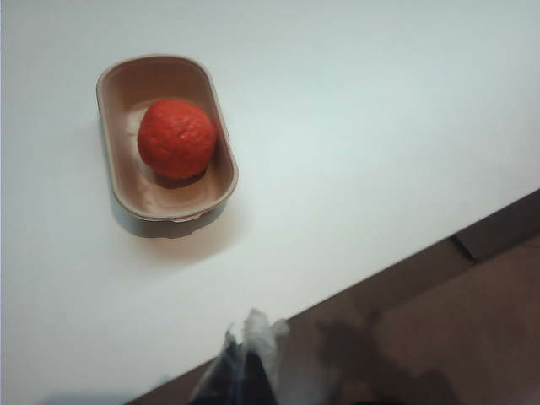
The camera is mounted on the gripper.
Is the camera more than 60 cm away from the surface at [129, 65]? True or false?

False.

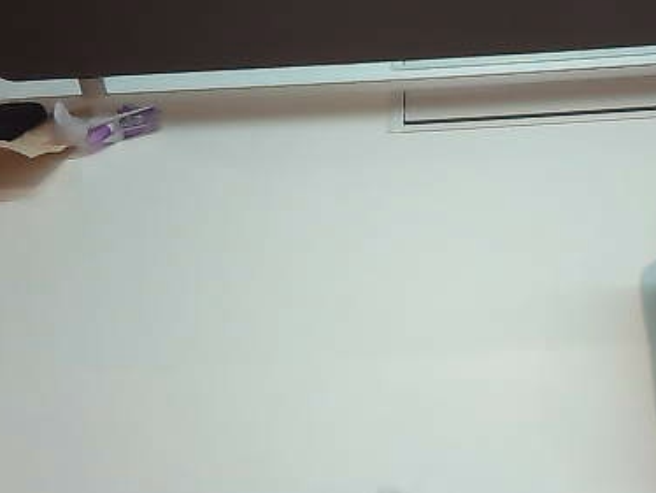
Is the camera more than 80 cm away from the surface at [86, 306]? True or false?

False.

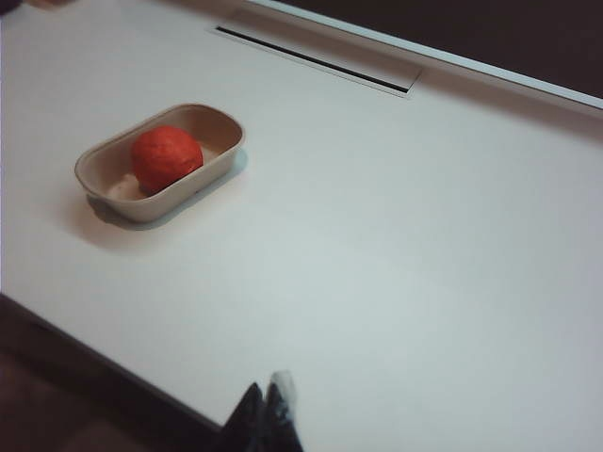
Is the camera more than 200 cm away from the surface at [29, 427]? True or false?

False.

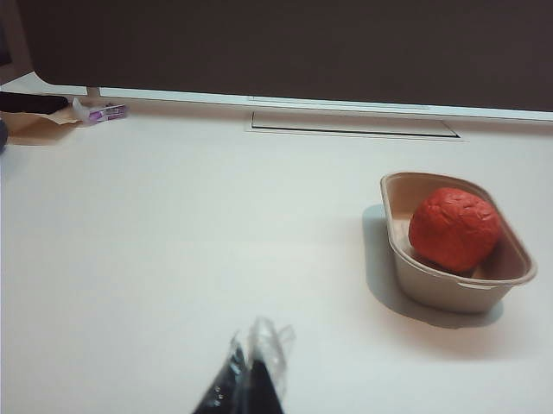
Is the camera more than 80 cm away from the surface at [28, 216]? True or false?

False.

